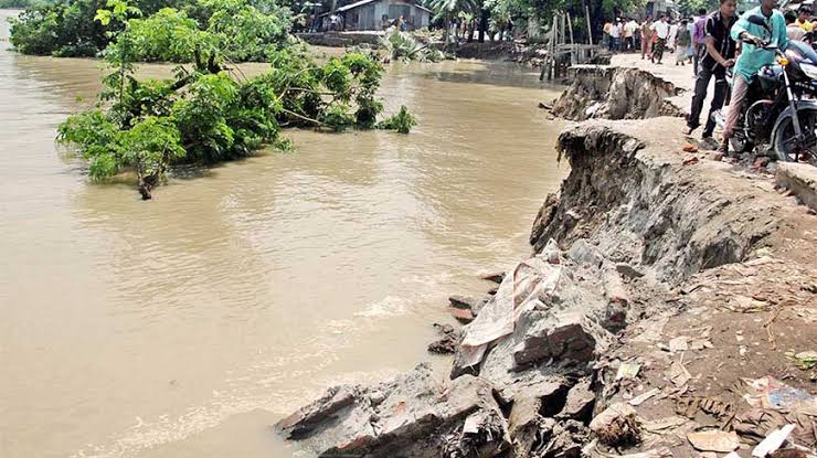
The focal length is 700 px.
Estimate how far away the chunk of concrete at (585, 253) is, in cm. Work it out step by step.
Edges: (571, 245), (601, 264)
Actual span ~ 34.2 cm
Apparent span = sqrt((601 - 571)**2 + (264 - 245)**2) = 36 px
Distance from the camera = focal length * actual span / apparent span = 700 * 34.2 / 36 = 665.0 cm
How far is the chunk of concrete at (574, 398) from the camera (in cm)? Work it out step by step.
Edges: (588, 378), (572, 418)
Actual span ~ 23.1 cm
Apparent span = sqrt((588 - 572)**2 + (418 - 378)**2) = 43 px
Distance from the camera = focal length * actual span / apparent span = 700 * 23.1 / 43 = 376.0 cm
